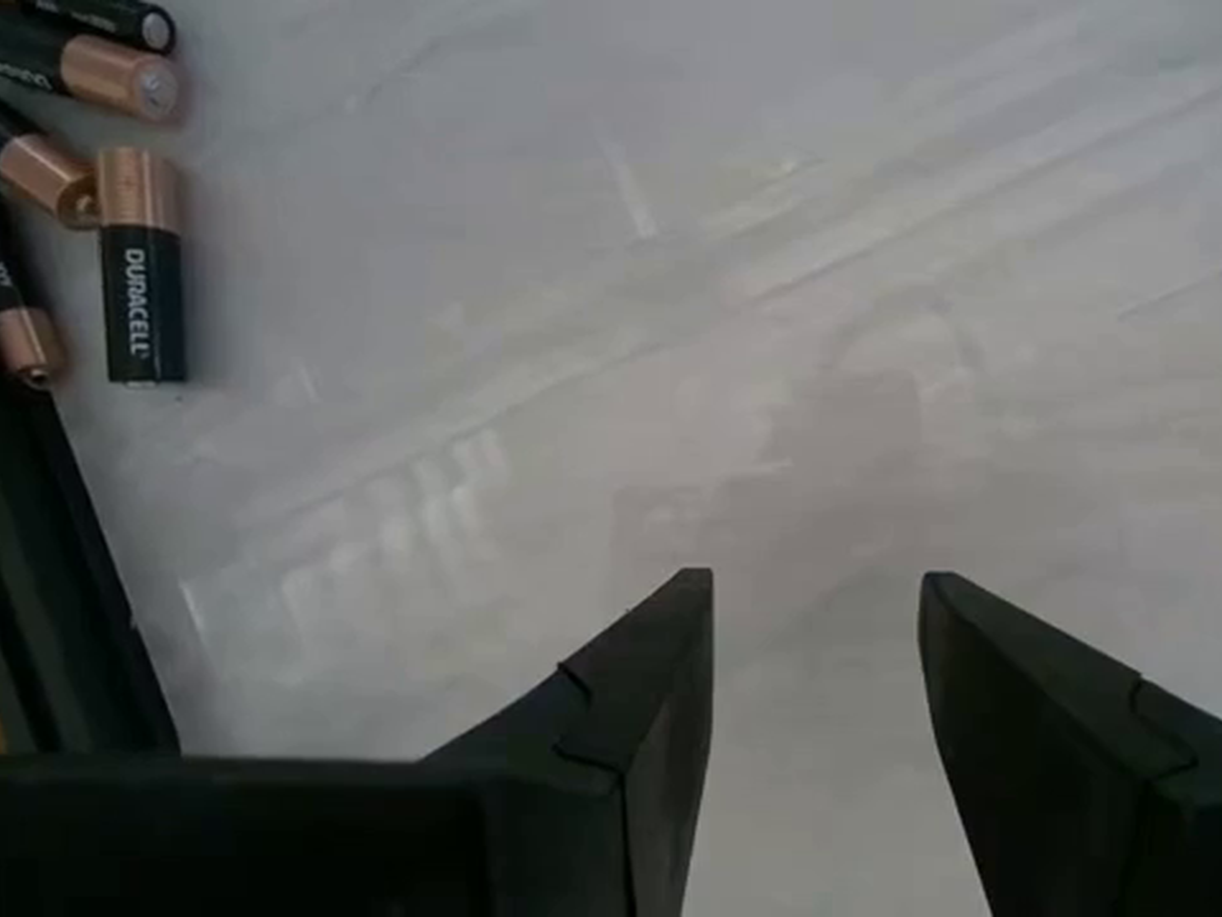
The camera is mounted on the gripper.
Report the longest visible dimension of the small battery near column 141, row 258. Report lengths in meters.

roughly 0.049 m

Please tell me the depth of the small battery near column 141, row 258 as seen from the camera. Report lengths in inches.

roughly 6.8 in

